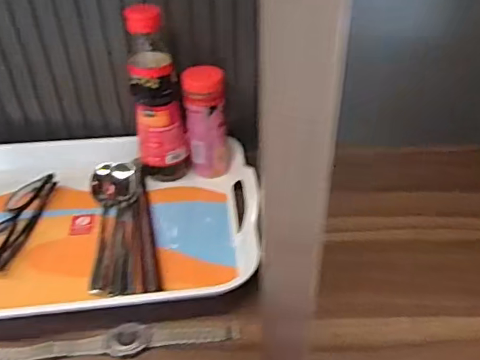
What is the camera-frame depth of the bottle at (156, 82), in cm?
55.1
